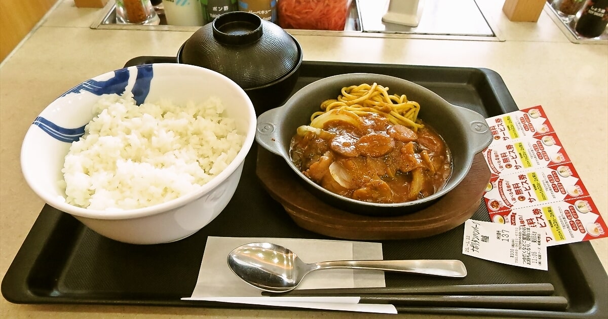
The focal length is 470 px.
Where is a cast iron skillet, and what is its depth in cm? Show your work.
Pixel: (432, 113)
Edge pixels: (259, 124), (489, 142)
Span in the image = √((489 − 259)² + (142 − 124)²) = 231 px
Actual span ≈ 20.4 cm
Depth = focal length × actual span / span in the image = 470 × 20.4 / 231 = 41.5 cm
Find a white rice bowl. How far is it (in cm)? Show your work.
Pixel: (143, 165)
Edge pixels: (24, 172), (254, 130)
Span in the image = √((254 − 24)² + (172 − 130)²) = 234 px
Actual span ≈ 18.0 cm
Depth = focal length × actual span / span in the image = 470 × 18.0 / 234 = 36.2 cm
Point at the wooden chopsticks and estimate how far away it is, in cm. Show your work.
Pixel: (447, 295)
Edge pixels: (262, 292), (566, 300)
Span in the image = √((566 − 262)² + (300 − 292)²) = 304 px
Actual span ≈ 22.1 cm
Depth = focal length × actual span / span in the image = 470 × 22.1 / 304 = 34.2 cm
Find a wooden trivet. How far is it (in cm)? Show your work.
Pixel: (364, 224)
Edge pixels: (268, 192), (475, 210)
Span in the image = √((475 − 268)² + (210 − 192)²) = 208 px
Actual span ≈ 16.6 cm
Depth = focal length × actual span / span in the image = 470 × 16.6 / 208 = 37.5 cm
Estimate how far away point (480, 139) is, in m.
0.40
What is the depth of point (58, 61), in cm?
58.8
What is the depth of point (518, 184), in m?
0.42
